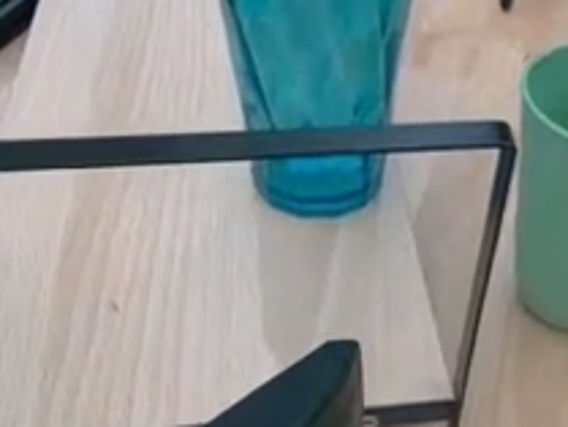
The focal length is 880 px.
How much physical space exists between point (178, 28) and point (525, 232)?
0.266 meters

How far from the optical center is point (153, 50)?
1.764 feet

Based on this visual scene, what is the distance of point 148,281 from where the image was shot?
39.2 centimetres

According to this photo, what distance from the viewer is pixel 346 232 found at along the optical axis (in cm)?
41.1

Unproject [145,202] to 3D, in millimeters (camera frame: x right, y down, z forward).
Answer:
(-62, -5, 431)

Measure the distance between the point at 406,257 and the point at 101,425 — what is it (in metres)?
0.146

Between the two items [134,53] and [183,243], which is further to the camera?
[134,53]

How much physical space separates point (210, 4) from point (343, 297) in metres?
0.268

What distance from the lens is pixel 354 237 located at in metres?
0.408

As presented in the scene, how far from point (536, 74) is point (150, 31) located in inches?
10.32

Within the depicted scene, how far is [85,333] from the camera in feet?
1.223

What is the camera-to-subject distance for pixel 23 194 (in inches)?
17.35

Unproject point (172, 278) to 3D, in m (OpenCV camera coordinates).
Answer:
(-0.045, 0.028, 0.393)

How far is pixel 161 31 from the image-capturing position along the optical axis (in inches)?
21.82

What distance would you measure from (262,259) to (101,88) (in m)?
0.166

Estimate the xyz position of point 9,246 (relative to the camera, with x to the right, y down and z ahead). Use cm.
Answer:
(-11.6, 1.5, 41.4)

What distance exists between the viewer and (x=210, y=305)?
0.381 meters

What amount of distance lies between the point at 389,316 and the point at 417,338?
16 millimetres

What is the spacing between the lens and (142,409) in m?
0.343
